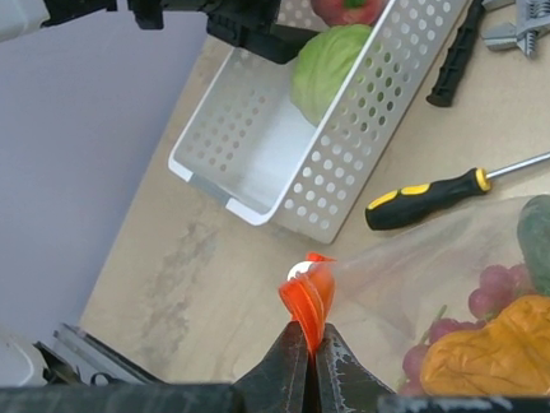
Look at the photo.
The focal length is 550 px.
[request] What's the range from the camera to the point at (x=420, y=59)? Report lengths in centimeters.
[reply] Roughly 47 centimeters from the viewpoint.
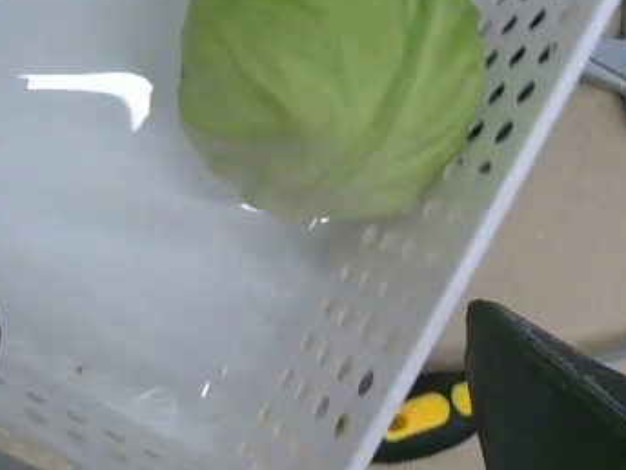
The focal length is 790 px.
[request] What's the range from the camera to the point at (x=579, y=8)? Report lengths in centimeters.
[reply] Roughly 25 centimeters from the viewpoint.
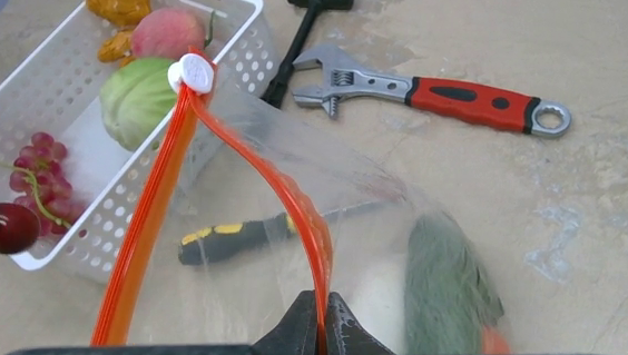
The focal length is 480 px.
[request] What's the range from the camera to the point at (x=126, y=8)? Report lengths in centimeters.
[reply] Roughly 51 centimeters from the viewpoint.
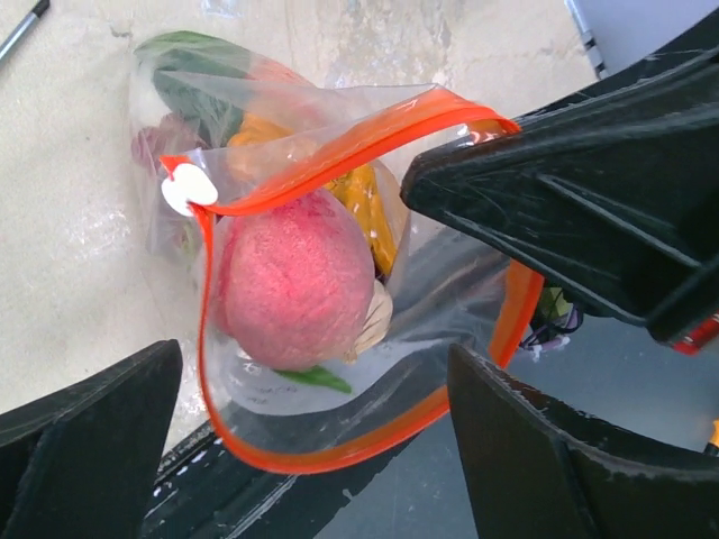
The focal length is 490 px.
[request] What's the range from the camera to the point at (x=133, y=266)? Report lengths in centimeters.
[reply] Roughly 32 centimeters from the viewpoint.
